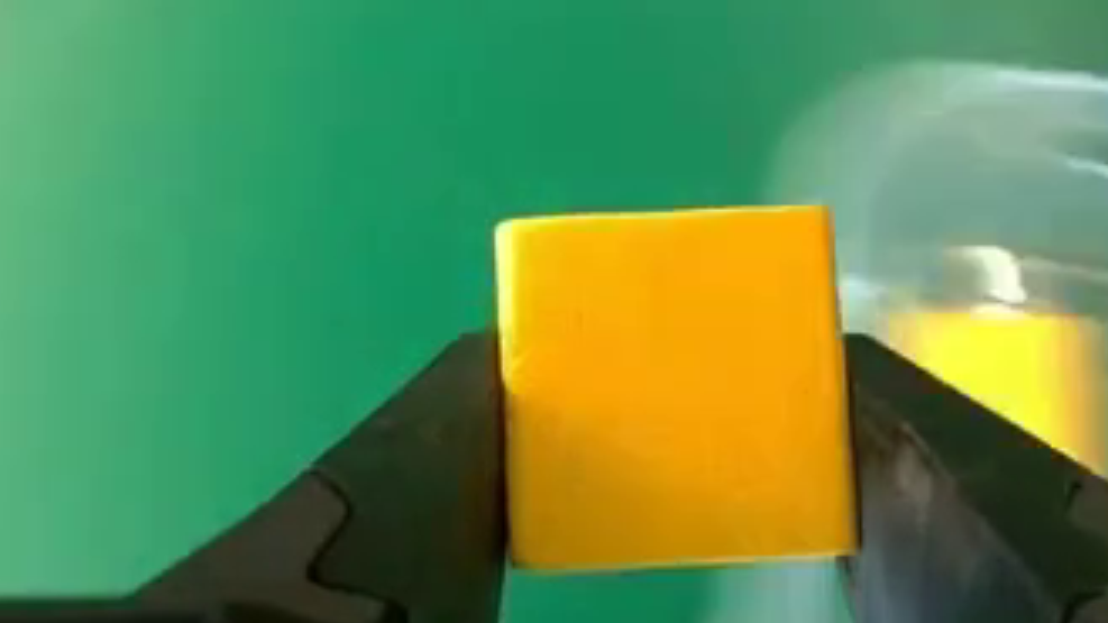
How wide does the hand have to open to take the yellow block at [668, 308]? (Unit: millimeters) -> Probably around 29 mm.
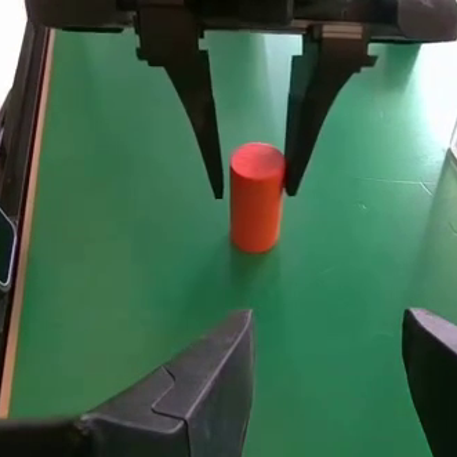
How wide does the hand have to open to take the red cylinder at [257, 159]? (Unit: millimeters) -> Probably around 27 mm.
